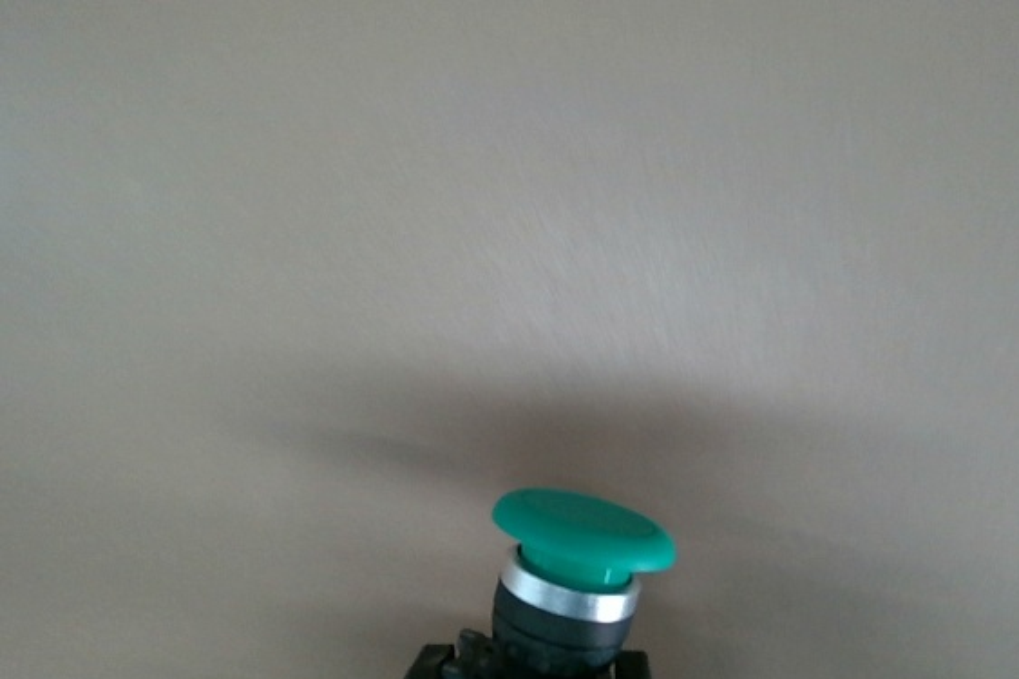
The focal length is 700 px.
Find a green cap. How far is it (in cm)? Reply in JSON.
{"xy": [581, 542], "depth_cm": 14.0}
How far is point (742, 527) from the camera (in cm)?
20.3
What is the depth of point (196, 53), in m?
0.197
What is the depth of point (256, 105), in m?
0.198
